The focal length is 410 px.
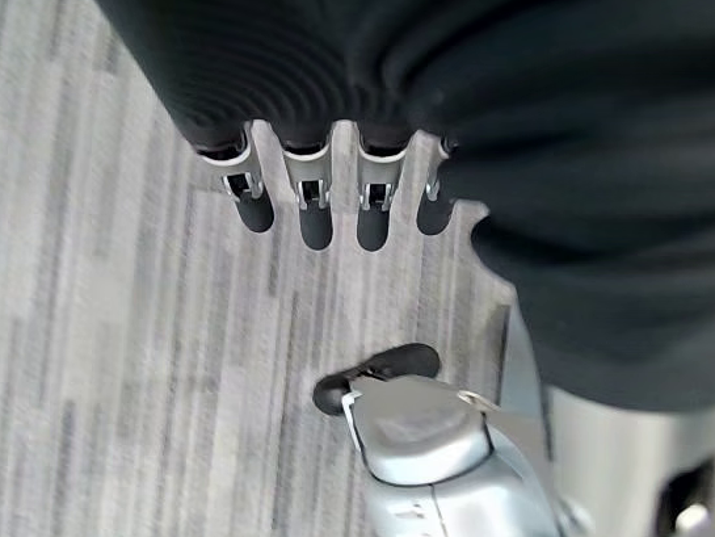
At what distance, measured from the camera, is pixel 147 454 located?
1.559 feet

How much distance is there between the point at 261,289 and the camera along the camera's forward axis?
0.521 meters

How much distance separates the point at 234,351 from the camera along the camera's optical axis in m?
0.505

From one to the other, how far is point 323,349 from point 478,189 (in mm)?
482

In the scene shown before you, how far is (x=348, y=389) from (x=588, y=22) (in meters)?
0.486

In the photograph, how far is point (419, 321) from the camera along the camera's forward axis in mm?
562

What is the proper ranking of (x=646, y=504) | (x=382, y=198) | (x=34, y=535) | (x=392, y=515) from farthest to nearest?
1. (x=34, y=535)
2. (x=392, y=515)
3. (x=382, y=198)
4. (x=646, y=504)

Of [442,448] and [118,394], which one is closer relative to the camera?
[442,448]

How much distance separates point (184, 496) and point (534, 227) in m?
0.558

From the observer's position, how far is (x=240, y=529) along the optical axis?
0.486 meters

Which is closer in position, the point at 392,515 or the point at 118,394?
the point at 392,515

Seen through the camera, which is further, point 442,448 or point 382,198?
point 442,448

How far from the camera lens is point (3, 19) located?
1.642ft

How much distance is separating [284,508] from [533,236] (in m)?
0.548

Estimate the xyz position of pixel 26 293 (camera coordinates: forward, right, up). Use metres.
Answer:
(0.468, -0.380, -0.029)

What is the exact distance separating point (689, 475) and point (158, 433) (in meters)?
0.529

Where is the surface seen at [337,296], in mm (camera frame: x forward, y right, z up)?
(542, -26, -37)

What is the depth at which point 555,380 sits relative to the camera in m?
0.077

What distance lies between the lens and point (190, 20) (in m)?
0.062

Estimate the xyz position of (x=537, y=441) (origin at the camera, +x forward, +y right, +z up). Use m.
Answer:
(0.214, 0.096, -0.093)

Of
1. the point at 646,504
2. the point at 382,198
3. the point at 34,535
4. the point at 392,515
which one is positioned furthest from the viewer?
the point at 34,535

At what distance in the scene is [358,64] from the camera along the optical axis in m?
0.065

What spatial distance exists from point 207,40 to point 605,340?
0.251 feet
